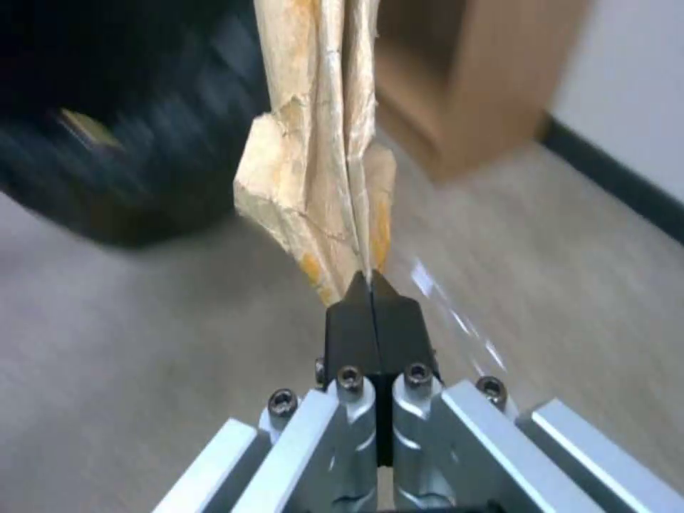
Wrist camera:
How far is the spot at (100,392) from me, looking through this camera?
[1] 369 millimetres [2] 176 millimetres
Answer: [1] 369 millimetres
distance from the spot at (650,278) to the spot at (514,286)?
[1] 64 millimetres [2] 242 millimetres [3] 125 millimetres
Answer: [2] 242 millimetres
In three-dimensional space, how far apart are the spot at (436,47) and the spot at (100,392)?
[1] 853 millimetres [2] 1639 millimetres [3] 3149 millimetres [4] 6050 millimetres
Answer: [1] 853 millimetres
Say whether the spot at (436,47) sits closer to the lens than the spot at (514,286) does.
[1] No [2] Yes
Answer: [1] No
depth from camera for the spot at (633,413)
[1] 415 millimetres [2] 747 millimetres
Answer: [1] 415 millimetres
